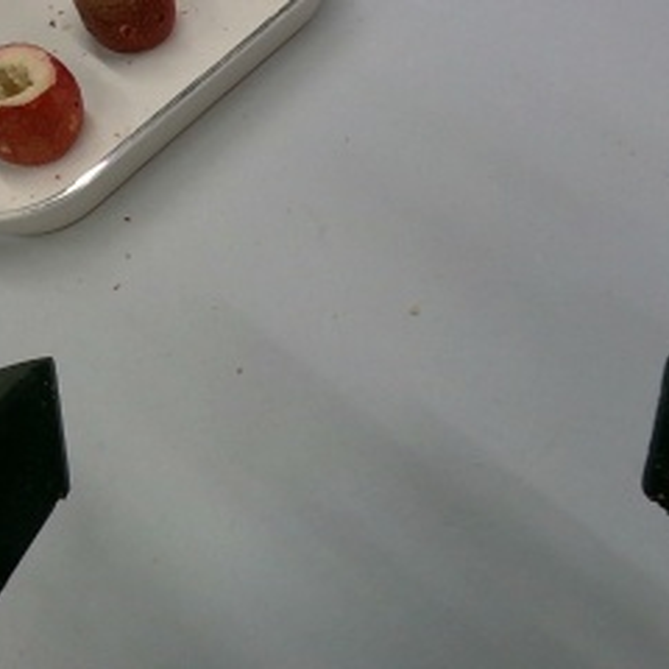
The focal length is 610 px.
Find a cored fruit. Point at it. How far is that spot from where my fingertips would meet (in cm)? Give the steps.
Where the fingertips would meet: at (344, 380), depth ≈ 11.2 cm
Cored fruit: at (20, 90), depth ≈ 16.4 cm
Ahead = object depth − fingertip depth = 16.4 − 11.2 = 5.2 cm
Right of the fingertips ≈ -8.4 cm
Down from the fingertips ≈ -7.5 cm
Total distance = √(ahead² + right² + down²) = √(5.2² + (-8.4)² + (-7.5)²) = 12.4 cm
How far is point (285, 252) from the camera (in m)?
0.160
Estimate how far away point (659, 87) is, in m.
0.177
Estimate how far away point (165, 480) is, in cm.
13.8
